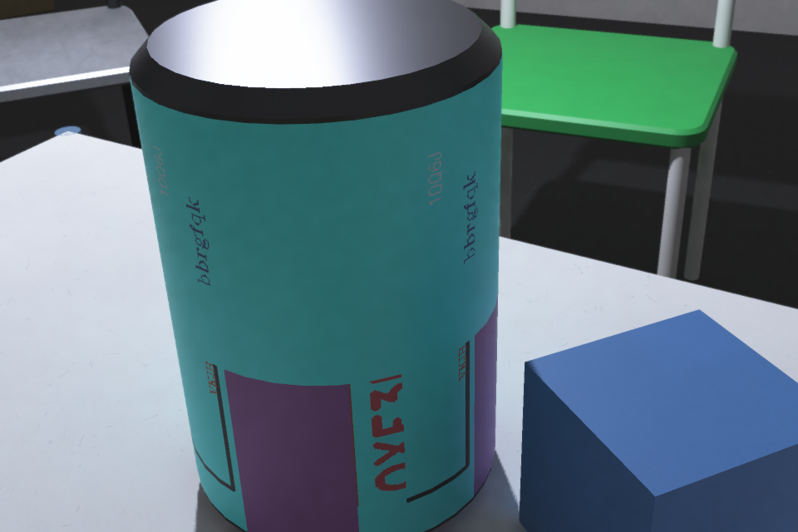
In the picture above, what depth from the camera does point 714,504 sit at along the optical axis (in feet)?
0.613

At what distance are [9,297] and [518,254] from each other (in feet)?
0.550

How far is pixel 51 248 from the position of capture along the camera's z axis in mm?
359

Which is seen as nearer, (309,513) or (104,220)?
(309,513)

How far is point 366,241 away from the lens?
186 millimetres

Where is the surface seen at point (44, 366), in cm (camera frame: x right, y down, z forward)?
(-10.3, 2.9, 29.7)

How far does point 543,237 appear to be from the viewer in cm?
213.2

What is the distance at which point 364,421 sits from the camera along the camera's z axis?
0.679 ft

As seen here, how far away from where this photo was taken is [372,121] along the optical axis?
0.576 ft

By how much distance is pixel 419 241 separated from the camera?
191 mm

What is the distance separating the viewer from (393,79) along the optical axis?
0.178 m

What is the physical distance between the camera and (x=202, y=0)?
379.5 centimetres

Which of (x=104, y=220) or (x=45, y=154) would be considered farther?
(x=45, y=154)

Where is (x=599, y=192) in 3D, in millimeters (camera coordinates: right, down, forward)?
(453, -166, 2305)

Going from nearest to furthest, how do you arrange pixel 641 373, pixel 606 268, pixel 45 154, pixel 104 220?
pixel 641 373 → pixel 606 268 → pixel 104 220 → pixel 45 154

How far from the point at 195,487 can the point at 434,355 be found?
80mm

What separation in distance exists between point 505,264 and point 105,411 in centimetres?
13.6

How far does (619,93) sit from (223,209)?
4.756 ft

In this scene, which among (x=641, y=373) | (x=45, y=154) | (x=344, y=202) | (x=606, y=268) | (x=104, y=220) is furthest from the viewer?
(x=45, y=154)

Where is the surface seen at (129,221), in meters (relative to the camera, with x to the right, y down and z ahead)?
(-0.099, -0.016, 0.375)

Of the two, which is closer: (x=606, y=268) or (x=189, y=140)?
(x=189, y=140)

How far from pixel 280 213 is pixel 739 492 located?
9.8 centimetres

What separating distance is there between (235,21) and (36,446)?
128 millimetres
